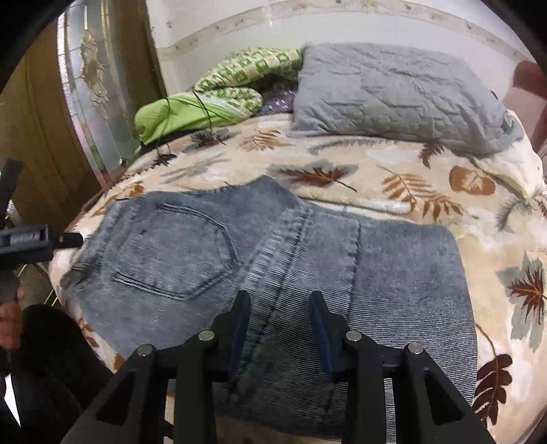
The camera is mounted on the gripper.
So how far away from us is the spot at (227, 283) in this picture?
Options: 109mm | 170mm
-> 170mm
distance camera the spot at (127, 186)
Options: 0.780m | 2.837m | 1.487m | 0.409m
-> 0.409m
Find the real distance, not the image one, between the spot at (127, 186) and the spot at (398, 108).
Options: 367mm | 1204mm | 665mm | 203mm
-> 665mm
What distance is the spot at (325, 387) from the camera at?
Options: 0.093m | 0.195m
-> 0.093m
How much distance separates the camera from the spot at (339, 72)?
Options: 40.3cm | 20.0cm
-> 40.3cm
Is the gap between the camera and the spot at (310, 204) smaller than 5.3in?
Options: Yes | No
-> No
